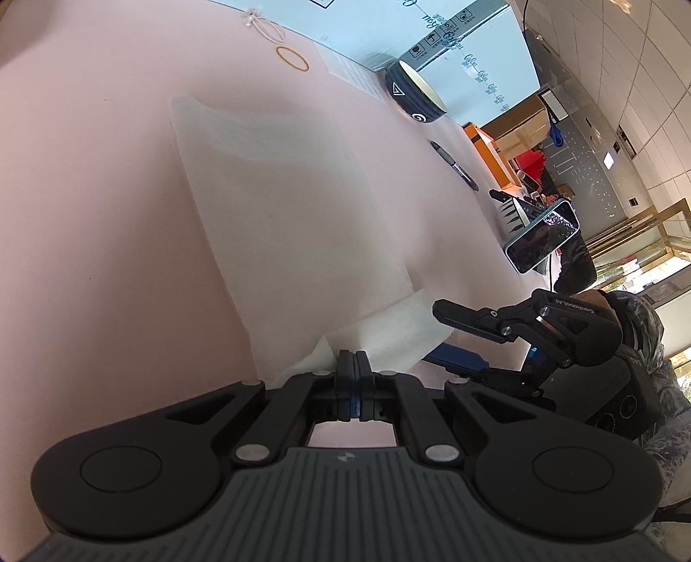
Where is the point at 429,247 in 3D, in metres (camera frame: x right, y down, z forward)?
(0.082, -0.034, 0.309)

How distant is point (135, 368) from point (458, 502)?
0.373ft

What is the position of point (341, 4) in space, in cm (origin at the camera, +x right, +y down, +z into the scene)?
(-0.7, -36.4, 31.0)

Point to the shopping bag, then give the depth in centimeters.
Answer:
(277,208), 18.7 centimeters

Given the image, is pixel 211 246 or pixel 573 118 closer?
pixel 211 246

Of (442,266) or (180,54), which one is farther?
(442,266)

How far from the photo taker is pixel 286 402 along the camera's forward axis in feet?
0.279

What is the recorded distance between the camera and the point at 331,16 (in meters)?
0.325

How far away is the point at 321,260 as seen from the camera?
19.6 cm

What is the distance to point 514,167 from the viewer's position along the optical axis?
1433 millimetres

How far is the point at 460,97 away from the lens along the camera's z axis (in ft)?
2.094

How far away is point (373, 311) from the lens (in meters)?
0.209

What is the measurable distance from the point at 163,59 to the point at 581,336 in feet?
1.157

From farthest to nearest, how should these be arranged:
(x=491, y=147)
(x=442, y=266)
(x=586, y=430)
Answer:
(x=491, y=147) → (x=442, y=266) → (x=586, y=430)

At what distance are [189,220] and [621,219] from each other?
657.1 centimetres

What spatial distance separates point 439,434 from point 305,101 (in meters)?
0.290

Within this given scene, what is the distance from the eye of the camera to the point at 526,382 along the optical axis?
217 mm

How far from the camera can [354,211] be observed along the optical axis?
9.51 inches

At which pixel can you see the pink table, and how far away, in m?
[86, 217], 0.103 m
